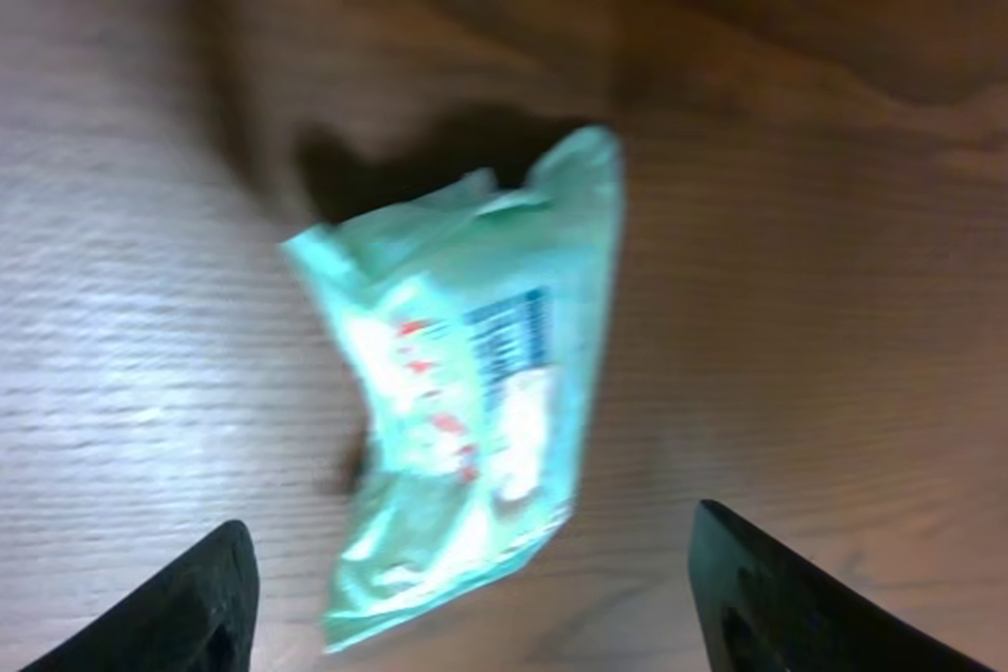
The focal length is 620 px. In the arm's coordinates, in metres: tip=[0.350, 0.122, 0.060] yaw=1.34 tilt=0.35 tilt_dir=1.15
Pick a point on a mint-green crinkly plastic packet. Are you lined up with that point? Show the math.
Mint-green crinkly plastic packet: at (464, 380)
Spot straight below the gripper: (385, 406)
Error right in the picture ≈ 0.016 m
Error up in the picture ≈ 0.007 m
Picture right, in the arm's axes = (cos(yaw), sin(yaw)) = (cos(1.34), sin(1.34)) = (0.229, 0.973)
Picture up, in the arm's axes = (-sin(yaw), cos(yaw)) = (-0.973, 0.229)
Move = error right × picture right + error up × picture up = 0.016 × (0.229, 0.973) + 0.007 × (-0.973, 0.229) = (-0.003, 0.017) m
Target = tip + move = (0.350, 0.122) + (-0.003, 0.017) = (0.347, 0.139) m
Distance to move = √((-0.003)² + 0.017²) = 0.017 m
Lined up (within 0.02 m)? 0.017 < 0.02, so yes
